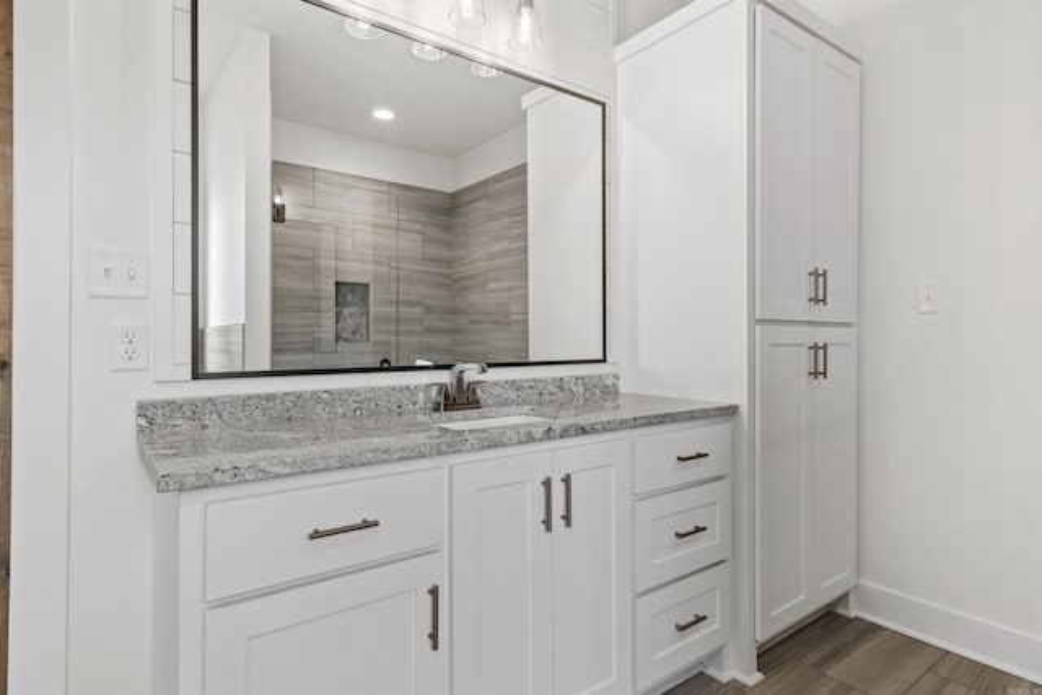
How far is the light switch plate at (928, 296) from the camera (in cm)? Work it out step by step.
Endpoints: (928, 282), (928, 314)
Actual size ≈ 11.6 cm
Apparent size = 314 − 282 = 32 px
Focal length ≈ 590 px
Distance from the camera = focal length × actual size / apparent size = 590 × 11.6 / 32 = 213.9 cm
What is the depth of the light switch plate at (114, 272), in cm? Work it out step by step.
Endpoints: (87, 272), (149, 272)
Actual size ≈ 14.6 cm
Apparent size = 149 − 87 = 62 px
Distance from the camera = focal length × actual size / apparent size = 590 × 14.6 / 62 = 138.9 cm
